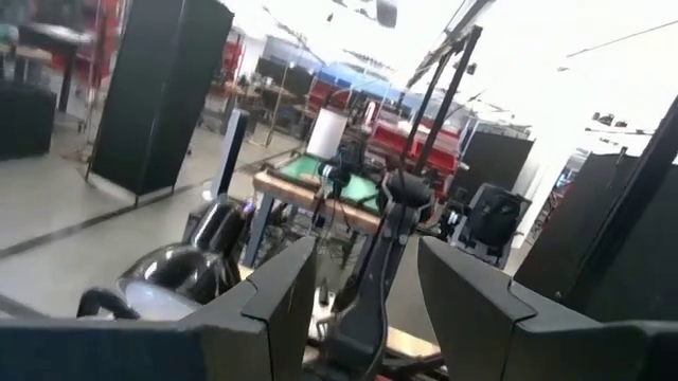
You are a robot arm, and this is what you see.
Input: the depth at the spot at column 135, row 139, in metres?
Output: Roughly 2.707 metres
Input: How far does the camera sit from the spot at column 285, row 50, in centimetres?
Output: Roughly 535.1 centimetres
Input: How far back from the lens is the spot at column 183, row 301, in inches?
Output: Roughly 13.9 inches
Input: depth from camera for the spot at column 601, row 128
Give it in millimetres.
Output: Roughly 4245 millimetres
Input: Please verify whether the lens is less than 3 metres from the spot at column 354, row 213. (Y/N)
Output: Y
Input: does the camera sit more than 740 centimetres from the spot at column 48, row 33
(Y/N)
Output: N
